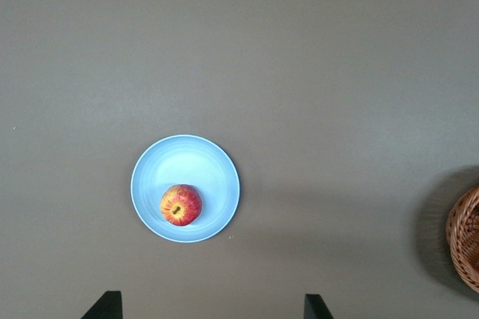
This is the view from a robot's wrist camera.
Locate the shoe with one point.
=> There isn't a shoe in this view.
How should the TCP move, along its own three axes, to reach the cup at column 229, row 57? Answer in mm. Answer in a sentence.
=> I don't see the cup anywhere in the frame.
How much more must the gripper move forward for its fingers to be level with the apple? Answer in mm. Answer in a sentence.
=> The remaining forward travel before the fingers are even with the apple is 369 mm.
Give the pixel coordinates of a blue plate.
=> column 207, row 171
